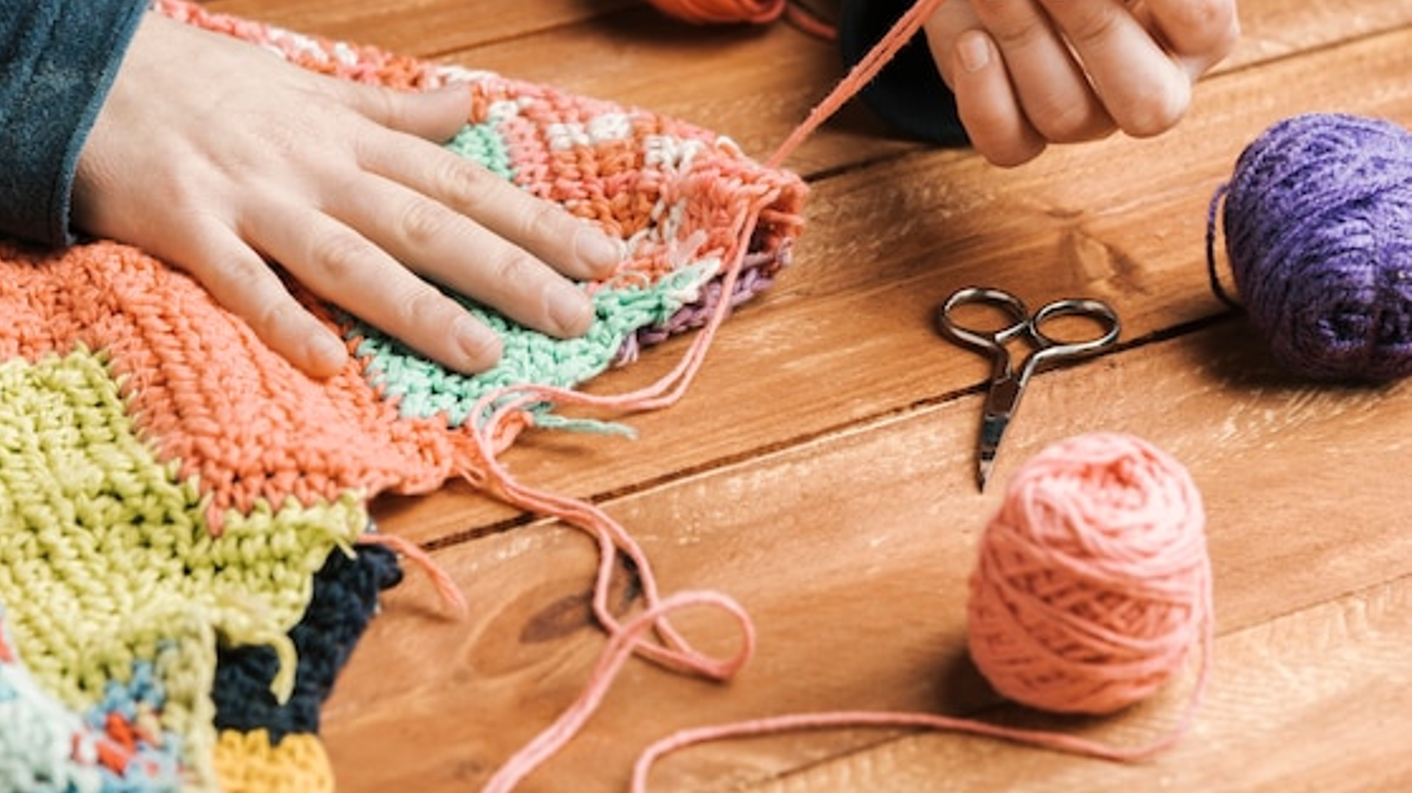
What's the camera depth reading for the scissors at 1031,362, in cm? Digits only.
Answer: 84.2
